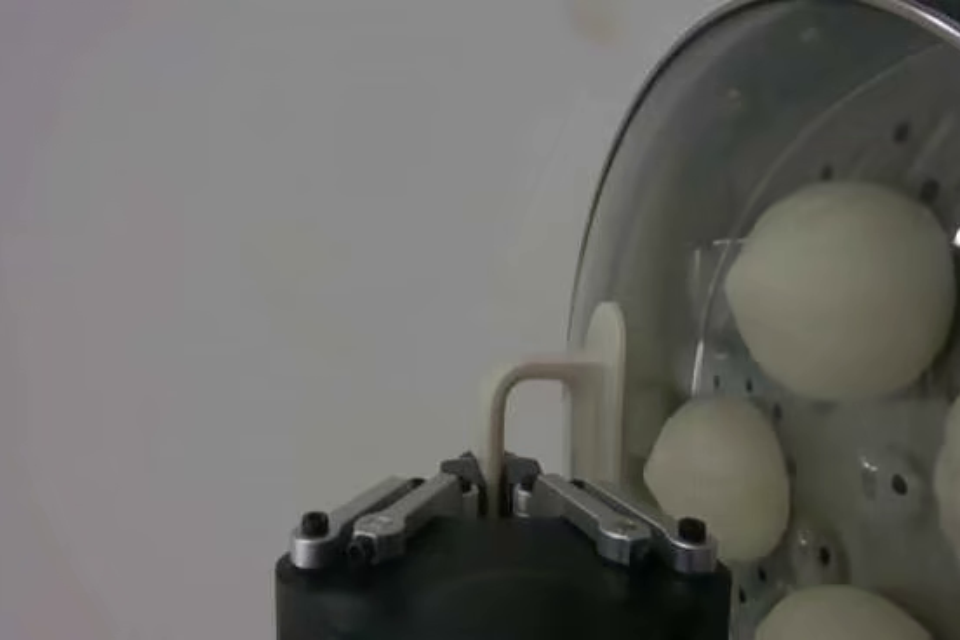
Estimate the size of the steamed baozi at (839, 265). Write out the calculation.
True size ≈ 7.7 cm
Edge pixels: (839, 181), (839, 400)
Apparent size = 400 - 181 = 219 px
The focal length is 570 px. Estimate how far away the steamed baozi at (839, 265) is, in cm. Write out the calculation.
Depth = focal length × true size / apparent size = 570 × 7.7 / 219 = 20.0 cm
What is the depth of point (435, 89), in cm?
49.9
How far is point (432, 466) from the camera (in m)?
0.511
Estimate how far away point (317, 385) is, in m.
0.498
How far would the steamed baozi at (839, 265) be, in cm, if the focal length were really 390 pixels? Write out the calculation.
Depth = focal length × true size / apparent size = 390 × 7.7 / 219 = 13.7 cm
